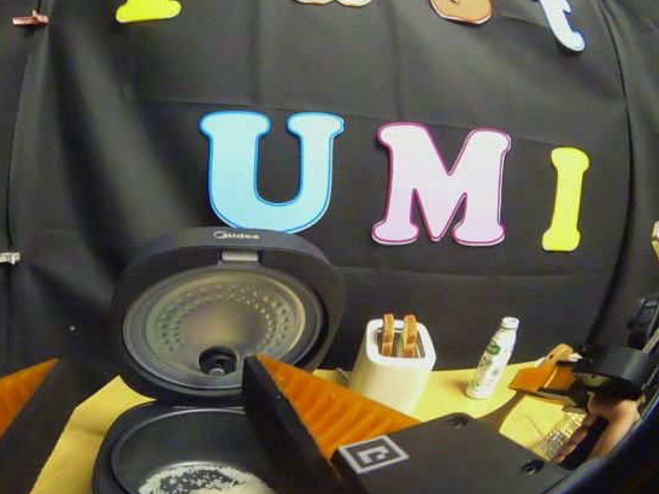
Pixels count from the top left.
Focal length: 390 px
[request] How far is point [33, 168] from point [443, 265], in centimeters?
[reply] Just about 109.8cm.
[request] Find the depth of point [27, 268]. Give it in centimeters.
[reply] Looks like 77.8cm.
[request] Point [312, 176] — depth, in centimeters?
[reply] Maybe 88.2cm.
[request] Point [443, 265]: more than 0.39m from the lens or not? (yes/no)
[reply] yes
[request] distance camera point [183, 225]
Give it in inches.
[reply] That's 34.7in.
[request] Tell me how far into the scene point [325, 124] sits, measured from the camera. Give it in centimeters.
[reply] Roughly 86.5cm from the viewpoint.
